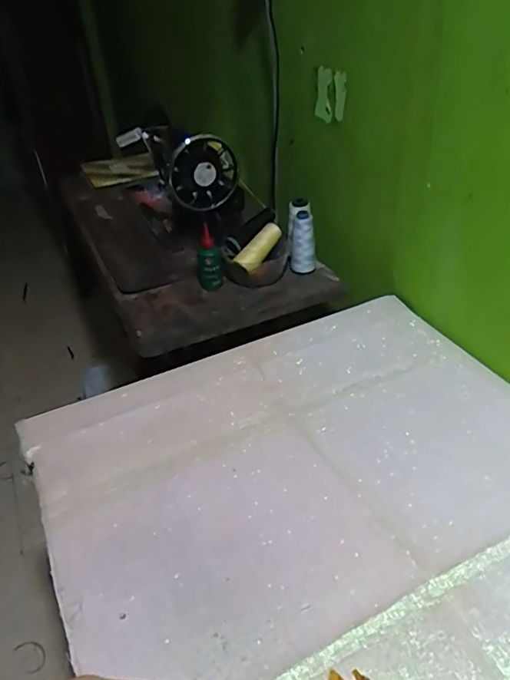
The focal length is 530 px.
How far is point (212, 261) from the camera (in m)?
0.934
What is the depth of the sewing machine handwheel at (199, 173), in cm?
97.4
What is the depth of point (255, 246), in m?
0.945
